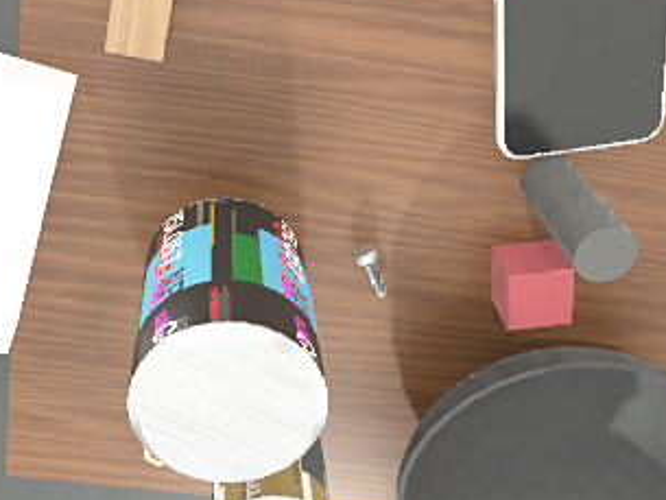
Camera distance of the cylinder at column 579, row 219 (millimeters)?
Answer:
Close to 372 millimeters.
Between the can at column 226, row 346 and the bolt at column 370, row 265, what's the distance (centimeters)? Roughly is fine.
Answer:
That's roughly 13 centimeters.
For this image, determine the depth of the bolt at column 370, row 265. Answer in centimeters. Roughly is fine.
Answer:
About 43 centimeters.
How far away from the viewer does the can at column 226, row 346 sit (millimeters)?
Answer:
321 millimeters, roughly.
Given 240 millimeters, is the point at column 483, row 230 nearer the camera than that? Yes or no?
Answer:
no
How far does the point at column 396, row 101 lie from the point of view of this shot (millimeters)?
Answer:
I'd estimate 402 millimeters.
